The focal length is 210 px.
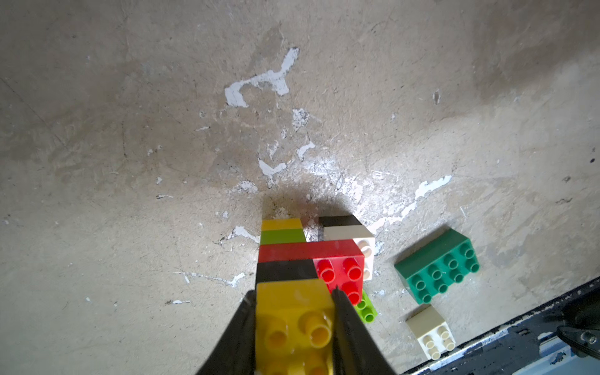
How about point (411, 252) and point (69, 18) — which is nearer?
point (69, 18)

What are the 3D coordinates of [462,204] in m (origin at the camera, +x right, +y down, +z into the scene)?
(0.152, 0.018, 0.193)

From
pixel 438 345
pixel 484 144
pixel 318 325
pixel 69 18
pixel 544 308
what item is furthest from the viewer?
pixel 544 308

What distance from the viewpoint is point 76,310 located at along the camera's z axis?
0.566ft

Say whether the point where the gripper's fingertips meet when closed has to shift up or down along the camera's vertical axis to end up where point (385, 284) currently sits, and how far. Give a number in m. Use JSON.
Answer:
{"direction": "down", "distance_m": 0.040}

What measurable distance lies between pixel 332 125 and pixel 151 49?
0.434 ft

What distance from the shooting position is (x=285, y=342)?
0.07 metres

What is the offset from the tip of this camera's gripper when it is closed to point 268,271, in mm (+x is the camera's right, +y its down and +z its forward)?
(-15, -8, 14)

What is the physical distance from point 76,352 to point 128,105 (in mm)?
205

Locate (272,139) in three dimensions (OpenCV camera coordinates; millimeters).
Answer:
(-19, -32, 160)

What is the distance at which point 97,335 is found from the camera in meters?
0.18

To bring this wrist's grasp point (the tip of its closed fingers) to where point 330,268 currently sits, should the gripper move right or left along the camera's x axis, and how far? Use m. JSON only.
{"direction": "right", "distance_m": 0.019}

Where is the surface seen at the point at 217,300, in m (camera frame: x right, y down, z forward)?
(-0.070, 0.096, 0.185)

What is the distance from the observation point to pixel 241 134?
0.514 feet

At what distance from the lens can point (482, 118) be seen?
0.18 meters

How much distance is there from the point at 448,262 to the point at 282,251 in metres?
0.15

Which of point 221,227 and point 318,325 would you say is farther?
point 221,227

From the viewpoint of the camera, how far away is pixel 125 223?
16.1 centimetres

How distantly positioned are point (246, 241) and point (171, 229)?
5.9 centimetres

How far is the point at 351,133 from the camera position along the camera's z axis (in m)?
0.17

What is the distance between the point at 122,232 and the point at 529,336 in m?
0.43

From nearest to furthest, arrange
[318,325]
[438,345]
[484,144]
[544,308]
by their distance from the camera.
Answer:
[318,325], [484,144], [438,345], [544,308]

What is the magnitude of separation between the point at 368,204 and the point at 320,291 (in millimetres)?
109

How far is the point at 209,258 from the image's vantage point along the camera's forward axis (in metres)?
0.18

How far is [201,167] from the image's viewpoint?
0.16 metres

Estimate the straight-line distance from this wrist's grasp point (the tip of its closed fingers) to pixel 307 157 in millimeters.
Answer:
100
